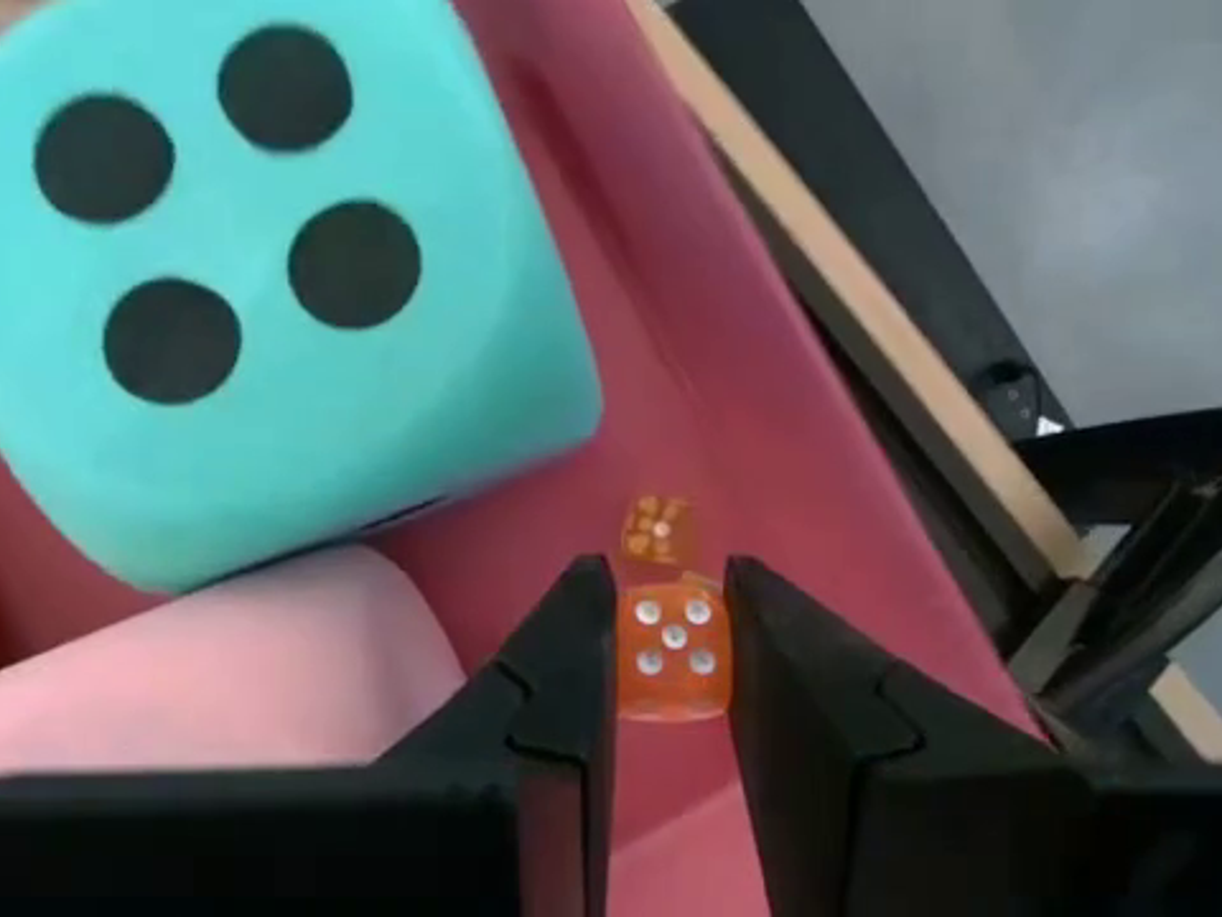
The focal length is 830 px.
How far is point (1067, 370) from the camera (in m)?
1.084
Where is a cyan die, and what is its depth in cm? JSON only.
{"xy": [248, 278], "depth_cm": 10.8}
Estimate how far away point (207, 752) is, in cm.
9.9
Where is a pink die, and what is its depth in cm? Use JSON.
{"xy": [276, 673], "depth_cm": 10.6}
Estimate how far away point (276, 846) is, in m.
0.036
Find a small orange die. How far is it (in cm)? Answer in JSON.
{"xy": [670, 612], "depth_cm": 9.9}
